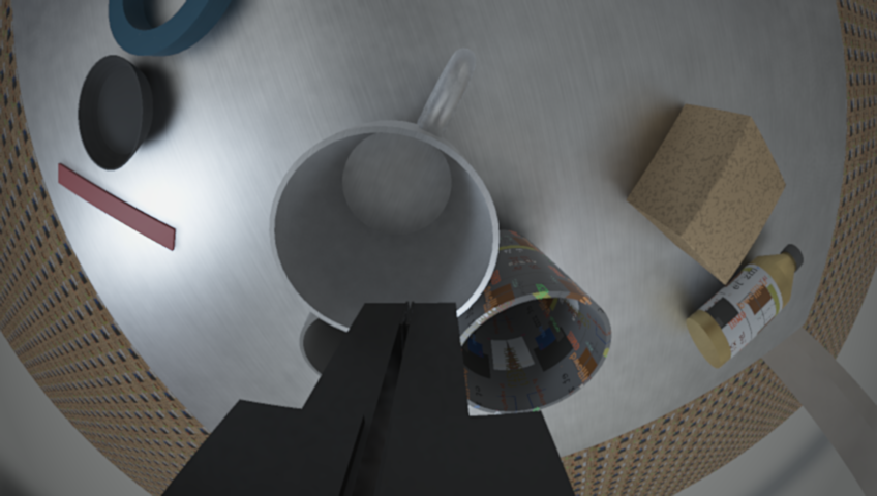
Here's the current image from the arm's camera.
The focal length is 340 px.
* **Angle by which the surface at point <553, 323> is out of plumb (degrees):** 7 deg
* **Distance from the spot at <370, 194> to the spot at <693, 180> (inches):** 8 inches
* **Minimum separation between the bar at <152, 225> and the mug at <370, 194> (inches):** 6 inches
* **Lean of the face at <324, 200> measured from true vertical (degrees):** 7 deg
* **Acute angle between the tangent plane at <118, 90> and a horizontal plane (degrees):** 0 deg
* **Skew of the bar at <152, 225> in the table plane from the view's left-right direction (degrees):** 26 deg
